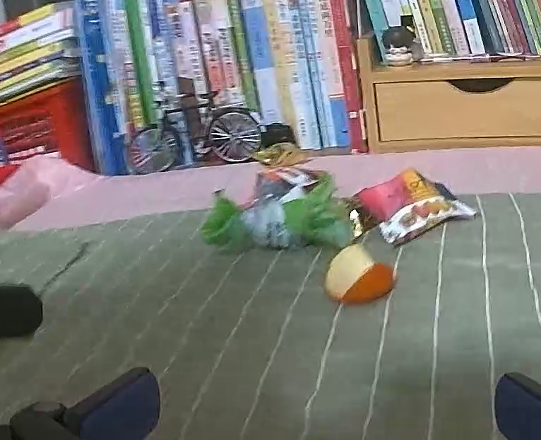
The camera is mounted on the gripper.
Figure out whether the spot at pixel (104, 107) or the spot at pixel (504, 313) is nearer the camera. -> spot at pixel (504, 313)
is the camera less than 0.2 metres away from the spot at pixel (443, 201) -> nope
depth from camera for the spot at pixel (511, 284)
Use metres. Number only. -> 0.290
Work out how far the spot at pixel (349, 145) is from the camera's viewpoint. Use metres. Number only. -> 0.619
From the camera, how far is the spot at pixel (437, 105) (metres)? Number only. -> 0.538
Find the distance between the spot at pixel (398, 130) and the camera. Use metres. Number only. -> 0.563
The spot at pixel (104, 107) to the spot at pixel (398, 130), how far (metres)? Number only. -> 0.367
